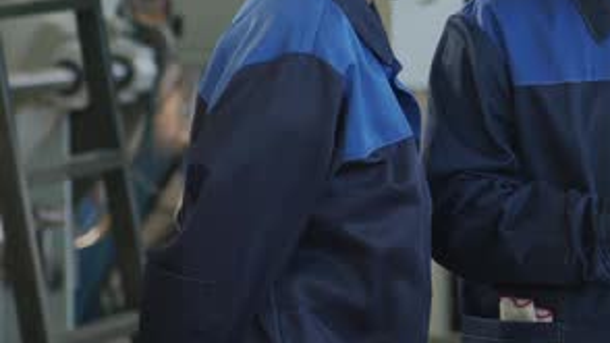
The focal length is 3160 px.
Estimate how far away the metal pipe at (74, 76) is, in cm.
626.1
